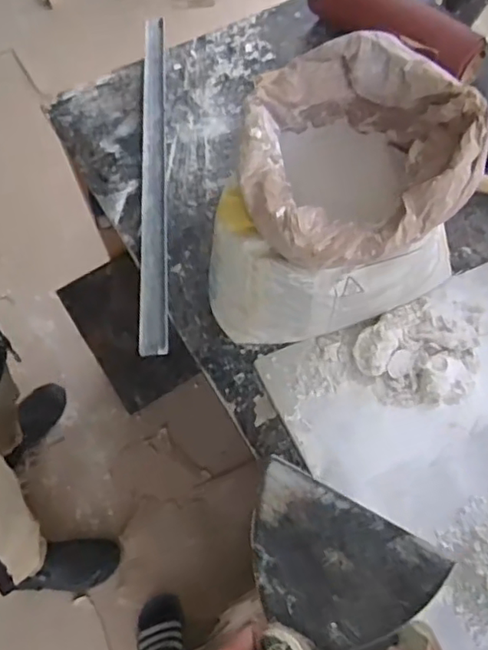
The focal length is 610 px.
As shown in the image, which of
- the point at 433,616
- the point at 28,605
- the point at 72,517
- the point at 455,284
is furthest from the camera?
the point at 72,517

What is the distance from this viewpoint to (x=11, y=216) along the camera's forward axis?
80.61 inches

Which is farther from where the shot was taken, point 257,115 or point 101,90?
point 101,90

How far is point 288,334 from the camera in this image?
0.797m

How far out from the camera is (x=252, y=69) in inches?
44.49

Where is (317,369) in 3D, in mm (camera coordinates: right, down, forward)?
(97, 58, 799)

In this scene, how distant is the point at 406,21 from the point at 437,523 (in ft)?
2.731

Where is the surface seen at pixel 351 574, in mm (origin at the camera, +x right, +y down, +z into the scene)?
(72, 168, 405)

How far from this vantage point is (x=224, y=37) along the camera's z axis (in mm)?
1190

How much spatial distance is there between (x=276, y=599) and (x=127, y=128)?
0.873 metres

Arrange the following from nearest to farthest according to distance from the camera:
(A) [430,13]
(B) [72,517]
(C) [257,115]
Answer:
1. (C) [257,115]
2. (A) [430,13]
3. (B) [72,517]

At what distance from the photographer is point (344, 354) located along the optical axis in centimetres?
80.9

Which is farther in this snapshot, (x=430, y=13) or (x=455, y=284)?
(x=430, y=13)

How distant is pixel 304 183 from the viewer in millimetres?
900

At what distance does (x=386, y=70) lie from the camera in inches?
26.16

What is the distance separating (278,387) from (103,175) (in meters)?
0.500

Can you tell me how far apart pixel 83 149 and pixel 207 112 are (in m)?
0.228

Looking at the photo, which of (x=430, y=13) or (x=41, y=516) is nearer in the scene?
(x=430, y=13)

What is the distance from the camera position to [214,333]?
854 mm

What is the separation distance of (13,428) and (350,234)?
1.072 m

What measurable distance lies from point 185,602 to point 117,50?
2.040m

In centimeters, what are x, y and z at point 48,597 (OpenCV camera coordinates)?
(-44.6, 62.3, 138.4)

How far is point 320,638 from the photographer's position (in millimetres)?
401
